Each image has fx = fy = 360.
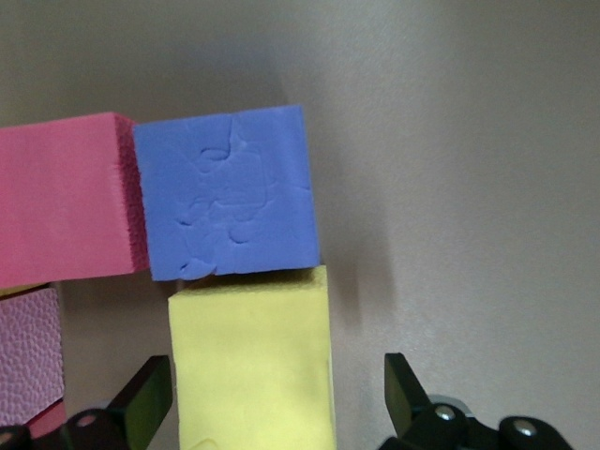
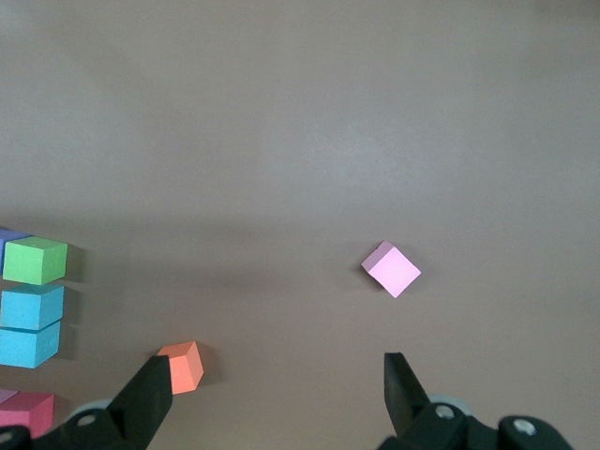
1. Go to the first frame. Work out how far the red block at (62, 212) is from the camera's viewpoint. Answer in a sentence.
The red block at (62, 212) sits 13.5 centimeters from the camera.
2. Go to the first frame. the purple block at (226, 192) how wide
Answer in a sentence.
From the image, the width of the purple block at (226, 192) is estimated at 6.2 centimeters.
